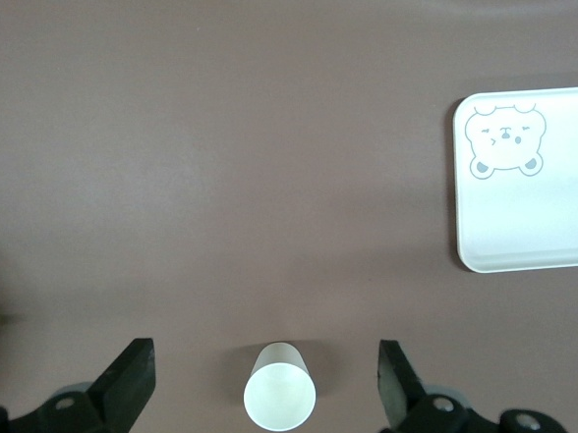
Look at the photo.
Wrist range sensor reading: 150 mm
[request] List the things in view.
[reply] White tray with a bear drawing, white cup, black gripper fingers
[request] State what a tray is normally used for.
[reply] A tray is normally used for holding or carrying items such as food and drinks.
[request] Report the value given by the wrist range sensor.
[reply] 150 mm
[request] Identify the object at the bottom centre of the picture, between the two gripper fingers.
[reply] It is a plain white cup.
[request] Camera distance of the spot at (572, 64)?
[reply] 0.468m
